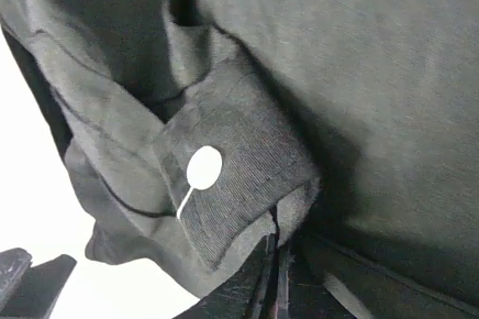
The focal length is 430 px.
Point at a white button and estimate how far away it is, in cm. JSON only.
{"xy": [204, 167], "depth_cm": 13.8}
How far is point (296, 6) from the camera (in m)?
0.111
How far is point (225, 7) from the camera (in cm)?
13.6
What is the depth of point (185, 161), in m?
0.145
